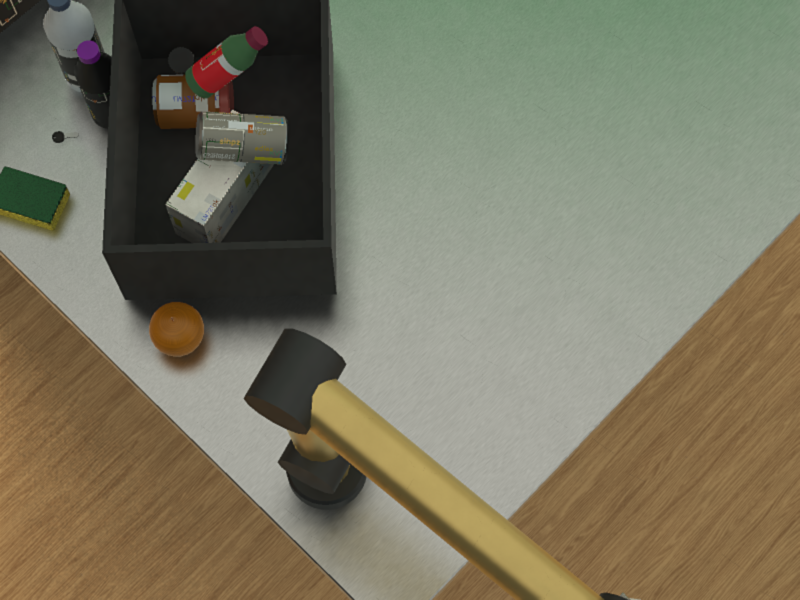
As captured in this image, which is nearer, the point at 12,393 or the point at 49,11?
the point at 49,11

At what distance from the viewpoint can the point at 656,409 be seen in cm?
282.2

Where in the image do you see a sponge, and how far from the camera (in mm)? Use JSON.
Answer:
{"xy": [32, 198], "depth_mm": 2084}

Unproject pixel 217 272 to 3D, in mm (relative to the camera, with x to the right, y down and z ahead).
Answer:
(-248, -37, 1976)

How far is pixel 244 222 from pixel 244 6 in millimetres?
308

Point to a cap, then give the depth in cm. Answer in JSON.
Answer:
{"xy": [181, 60], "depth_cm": 209.8}

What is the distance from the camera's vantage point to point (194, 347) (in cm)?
199.8

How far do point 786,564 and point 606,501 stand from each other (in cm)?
35.1

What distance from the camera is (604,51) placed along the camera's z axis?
220.7cm

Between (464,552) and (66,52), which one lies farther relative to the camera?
(66,52)

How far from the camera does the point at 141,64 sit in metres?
2.19

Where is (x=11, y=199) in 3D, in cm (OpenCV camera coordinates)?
(-55.6, -14.4, 208.3)

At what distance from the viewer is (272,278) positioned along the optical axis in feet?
6.57

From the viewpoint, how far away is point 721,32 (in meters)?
2.22

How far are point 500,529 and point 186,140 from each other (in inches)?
33.46

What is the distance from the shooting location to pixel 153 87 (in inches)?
82.60

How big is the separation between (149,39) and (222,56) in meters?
0.19

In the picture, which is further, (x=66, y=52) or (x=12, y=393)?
(x=12, y=393)

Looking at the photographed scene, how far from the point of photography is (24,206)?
6.821ft
